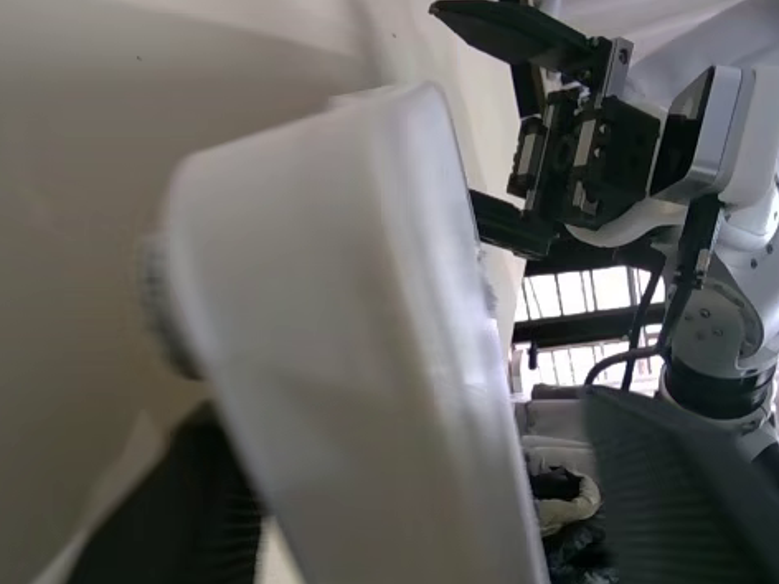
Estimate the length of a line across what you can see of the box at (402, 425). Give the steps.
Physical span ≈ 3.1 cm
Opposite edges: (243, 463), (510, 401)
Span in pixels = √((510 - 243)² + (463 - 401)²) = 274 px
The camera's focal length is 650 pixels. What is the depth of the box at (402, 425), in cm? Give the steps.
Distance from the camera = focal length · physical span / span in pixels = 650 · 3.1 / 274 = 7.4 cm
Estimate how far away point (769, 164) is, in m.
0.221
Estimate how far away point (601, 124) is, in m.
0.234
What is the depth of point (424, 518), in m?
0.073
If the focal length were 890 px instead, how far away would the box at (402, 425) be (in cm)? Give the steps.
Distance from the camera = focal length · physical span / span in pixels = 890 · 3.1 / 274 = 10.1 cm
